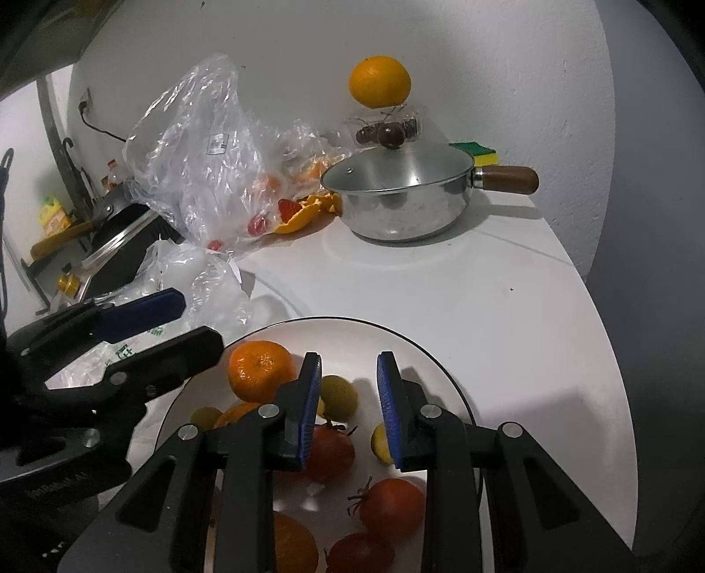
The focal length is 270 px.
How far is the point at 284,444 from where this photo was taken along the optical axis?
0.223 ft

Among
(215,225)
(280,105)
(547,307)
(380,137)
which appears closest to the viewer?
(547,307)

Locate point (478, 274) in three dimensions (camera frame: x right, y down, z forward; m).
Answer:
(0.110, -0.012, 0.209)

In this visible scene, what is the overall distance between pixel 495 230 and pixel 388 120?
0.818ft

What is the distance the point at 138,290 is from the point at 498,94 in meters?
0.68

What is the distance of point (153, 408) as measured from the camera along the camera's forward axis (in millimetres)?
170

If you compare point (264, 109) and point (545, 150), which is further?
point (264, 109)

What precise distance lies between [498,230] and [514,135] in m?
0.33

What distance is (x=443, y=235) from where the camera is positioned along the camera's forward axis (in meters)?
0.26

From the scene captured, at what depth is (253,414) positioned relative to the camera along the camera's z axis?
7.6 centimetres

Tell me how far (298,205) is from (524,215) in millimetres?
281

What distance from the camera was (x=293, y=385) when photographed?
9.6 centimetres

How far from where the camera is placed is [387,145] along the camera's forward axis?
0.818 ft

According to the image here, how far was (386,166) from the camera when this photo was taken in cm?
29.1

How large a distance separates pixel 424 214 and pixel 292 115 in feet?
1.42

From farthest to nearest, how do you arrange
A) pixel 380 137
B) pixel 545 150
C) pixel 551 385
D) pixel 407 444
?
1. pixel 545 150
2. pixel 380 137
3. pixel 551 385
4. pixel 407 444

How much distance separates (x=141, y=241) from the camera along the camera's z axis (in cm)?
38.7

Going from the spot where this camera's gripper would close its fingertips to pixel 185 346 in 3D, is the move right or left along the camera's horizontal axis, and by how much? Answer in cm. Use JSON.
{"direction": "left", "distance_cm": 6.7}

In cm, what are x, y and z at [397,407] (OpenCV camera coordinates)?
(1.6, 3.9, 8.2)

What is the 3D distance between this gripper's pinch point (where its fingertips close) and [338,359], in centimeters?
3.6

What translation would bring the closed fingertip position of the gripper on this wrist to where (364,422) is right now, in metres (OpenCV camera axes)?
(0.008, 0.037, 0.006)

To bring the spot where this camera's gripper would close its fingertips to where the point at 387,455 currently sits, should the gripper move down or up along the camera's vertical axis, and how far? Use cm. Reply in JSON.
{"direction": "down", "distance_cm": 3.8}

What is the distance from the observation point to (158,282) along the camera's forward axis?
286 millimetres

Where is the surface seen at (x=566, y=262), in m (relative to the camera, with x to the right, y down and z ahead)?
(0.201, -0.024, 0.189)

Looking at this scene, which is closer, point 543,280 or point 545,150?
point 543,280

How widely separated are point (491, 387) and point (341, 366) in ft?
0.30

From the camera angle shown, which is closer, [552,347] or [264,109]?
[552,347]
